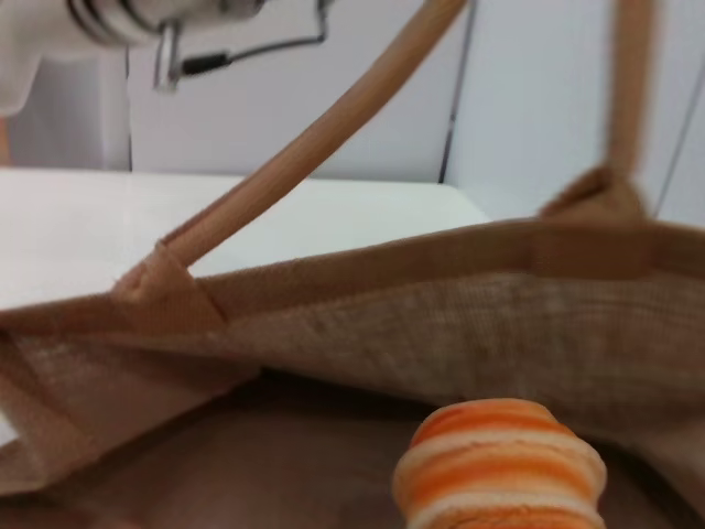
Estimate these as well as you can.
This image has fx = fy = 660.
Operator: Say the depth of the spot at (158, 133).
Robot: The camera is 30.6 in from the spot at (158, 133).
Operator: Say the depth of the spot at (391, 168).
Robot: The camera is 35.3 in from the spot at (391, 168).
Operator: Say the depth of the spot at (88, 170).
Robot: The camera is 31.0 in from the spot at (88, 170).
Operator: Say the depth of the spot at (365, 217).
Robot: The camera is 28.7 in from the spot at (365, 217).
